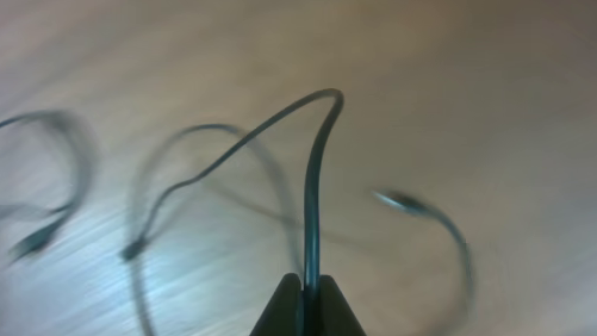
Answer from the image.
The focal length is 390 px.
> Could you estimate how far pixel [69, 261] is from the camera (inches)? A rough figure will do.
approx. 14 inches
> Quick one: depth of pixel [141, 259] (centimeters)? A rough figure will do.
approx. 35 centimeters
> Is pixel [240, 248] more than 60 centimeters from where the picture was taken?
no
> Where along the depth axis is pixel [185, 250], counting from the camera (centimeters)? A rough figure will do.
approx. 34 centimeters
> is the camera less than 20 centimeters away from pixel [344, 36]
no
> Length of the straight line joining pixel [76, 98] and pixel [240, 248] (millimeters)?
approx. 226 millimeters
